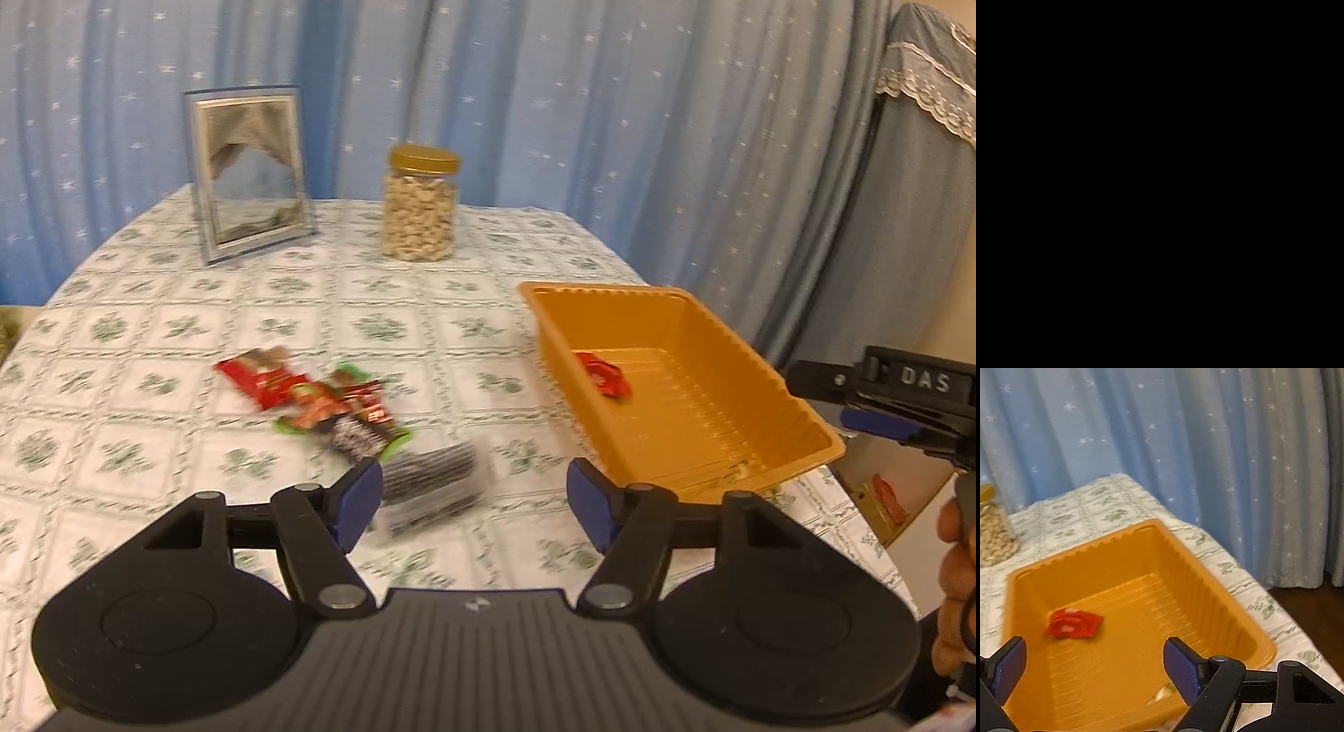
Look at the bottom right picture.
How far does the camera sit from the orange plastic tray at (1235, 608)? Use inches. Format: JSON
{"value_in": 10.3}
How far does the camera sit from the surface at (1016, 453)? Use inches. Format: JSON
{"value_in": 31.0}
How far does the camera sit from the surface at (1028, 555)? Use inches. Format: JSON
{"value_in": 21.7}
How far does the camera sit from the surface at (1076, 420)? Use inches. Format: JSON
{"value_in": 30.9}
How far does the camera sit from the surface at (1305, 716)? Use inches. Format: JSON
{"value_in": 2.5}
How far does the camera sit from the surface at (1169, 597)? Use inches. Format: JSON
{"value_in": 15.4}
